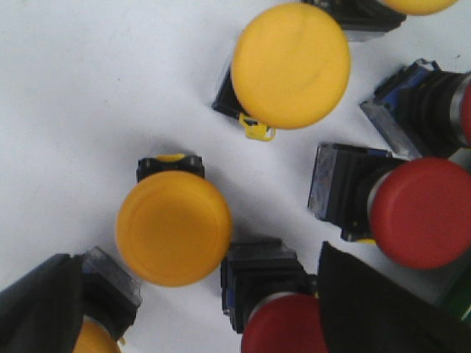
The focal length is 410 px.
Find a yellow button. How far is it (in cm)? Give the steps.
Location: (291, 63)
Edge pixels: (232, 66), (349, 66)
Size in pixels = 349 - 232 = 117 px
True size ~ 3.7 cm
Depth = focal length * true size / size in pixels = 410 * 3.7 / 117 = 13.0 cm
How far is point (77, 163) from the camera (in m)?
0.203
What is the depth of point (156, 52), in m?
0.198
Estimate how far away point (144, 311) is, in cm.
21.9
